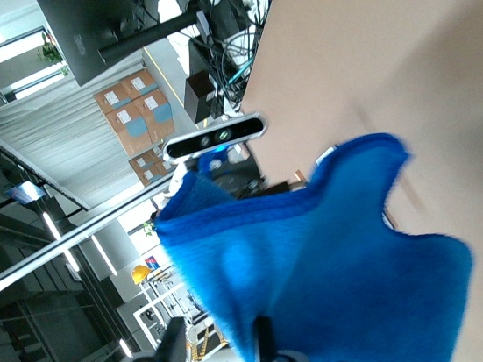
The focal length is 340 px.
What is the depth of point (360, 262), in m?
0.172
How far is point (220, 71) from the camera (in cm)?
107.1
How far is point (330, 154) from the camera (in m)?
0.163
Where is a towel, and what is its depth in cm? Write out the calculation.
Location: (336, 280)
Edges: (158, 217), (469, 287)
Size in pixels = sqrt((469 - 158)^2 + (287 - 217)^2) = 319 px
True size: about 15.9 cm
Distance = focal length * true size / size in pixels = 340 * 15.9 / 319 = 16.9 cm
